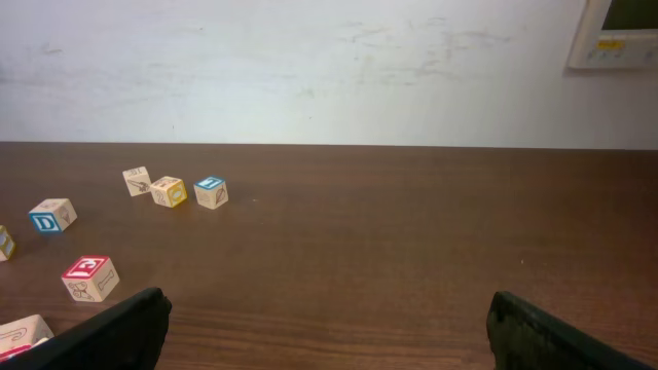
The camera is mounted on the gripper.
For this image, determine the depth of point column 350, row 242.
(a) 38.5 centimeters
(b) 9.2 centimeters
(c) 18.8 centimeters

(a) 38.5 centimeters

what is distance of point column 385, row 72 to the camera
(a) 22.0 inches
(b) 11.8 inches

(a) 22.0 inches

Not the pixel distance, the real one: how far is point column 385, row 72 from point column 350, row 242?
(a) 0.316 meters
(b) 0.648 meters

(a) 0.316 meters

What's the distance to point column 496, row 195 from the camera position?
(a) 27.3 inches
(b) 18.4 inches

(b) 18.4 inches

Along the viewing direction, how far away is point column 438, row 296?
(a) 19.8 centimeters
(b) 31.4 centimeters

(b) 31.4 centimeters

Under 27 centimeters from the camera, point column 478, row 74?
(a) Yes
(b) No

(b) No

